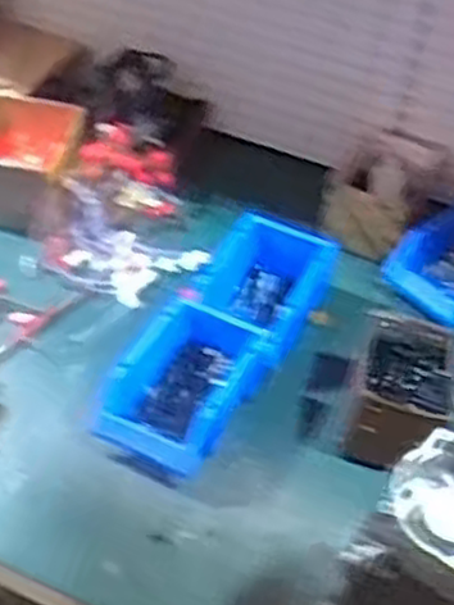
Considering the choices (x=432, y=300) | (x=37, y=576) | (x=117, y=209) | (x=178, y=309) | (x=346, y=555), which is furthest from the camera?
(x=117, y=209)

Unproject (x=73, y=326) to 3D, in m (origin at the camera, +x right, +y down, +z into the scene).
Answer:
(-0.182, 0.029, 1.098)

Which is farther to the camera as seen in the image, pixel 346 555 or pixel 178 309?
pixel 178 309

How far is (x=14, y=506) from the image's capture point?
91.1cm

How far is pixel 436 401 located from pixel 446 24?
496 millimetres

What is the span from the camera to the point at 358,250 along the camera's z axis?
1.215 meters

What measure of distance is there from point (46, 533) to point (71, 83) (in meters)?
0.825

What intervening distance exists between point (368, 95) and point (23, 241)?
0.510 m

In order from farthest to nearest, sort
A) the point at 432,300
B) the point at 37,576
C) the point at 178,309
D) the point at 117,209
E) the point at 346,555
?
1. the point at 117,209
2. the point at 432,300
3. the point at 178,309
4. the point at 37,576
5. the point at 346,555

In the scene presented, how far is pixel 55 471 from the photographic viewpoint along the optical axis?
0.938m

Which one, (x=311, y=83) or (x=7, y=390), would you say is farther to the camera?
(x=311, y=83)

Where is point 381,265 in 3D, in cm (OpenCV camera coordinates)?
(19.6, -4.6, 117.9)

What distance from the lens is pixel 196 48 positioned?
54.02 inches

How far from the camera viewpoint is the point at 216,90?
53.69 inches

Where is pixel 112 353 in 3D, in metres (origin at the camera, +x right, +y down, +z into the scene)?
(-0.129, 0.058, 1.041)

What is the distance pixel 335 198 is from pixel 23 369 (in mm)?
447

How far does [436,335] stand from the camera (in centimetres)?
104.5

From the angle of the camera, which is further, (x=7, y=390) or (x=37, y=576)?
(x=7, y=390)

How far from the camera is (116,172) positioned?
123.1cm

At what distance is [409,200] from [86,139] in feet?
1.473

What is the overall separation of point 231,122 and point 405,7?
1.033ft

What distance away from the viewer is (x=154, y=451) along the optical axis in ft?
3.082

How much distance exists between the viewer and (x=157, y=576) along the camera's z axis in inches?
34.44
